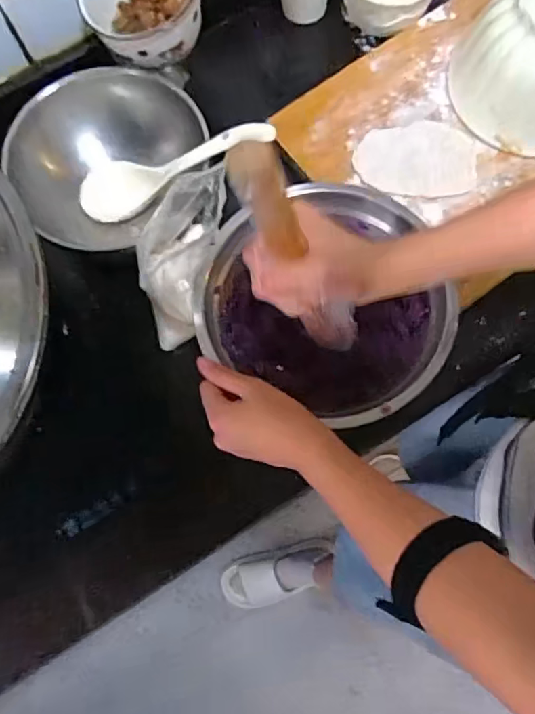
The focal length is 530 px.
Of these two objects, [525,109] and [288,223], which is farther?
[525,109]

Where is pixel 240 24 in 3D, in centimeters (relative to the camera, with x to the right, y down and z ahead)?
(-2.9, -40.1, 68.6)

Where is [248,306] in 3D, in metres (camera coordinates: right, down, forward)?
(-0.015, -0.045, 0.515)

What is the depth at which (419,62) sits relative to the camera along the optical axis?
62.2 centimetres

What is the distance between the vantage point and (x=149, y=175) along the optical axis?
56.1 centimetres

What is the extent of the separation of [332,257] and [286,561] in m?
0.980

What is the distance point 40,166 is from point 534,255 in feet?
1.478

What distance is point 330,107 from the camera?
605 millimetres

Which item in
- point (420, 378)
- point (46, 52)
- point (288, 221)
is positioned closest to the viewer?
point (288, 221)

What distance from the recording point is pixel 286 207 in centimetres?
30.2

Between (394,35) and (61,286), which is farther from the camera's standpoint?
(394,35)

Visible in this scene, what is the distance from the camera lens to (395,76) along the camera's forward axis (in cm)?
61.7

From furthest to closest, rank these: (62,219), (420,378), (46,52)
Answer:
(46,52)
(62,219)
(420,378)

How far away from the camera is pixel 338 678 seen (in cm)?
116.4

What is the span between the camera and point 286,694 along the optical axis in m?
1.181

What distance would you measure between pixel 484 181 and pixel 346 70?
8.04 inches

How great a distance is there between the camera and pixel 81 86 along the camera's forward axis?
0.543m

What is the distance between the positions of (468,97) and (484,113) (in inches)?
0.97

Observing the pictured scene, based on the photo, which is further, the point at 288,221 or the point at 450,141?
the point at 450,141

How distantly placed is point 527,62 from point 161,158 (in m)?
0.370

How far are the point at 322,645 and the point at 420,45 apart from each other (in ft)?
3.904

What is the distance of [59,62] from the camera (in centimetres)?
61.7

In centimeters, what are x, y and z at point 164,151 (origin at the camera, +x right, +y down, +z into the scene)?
(-9.9, -19.9, 55.0)
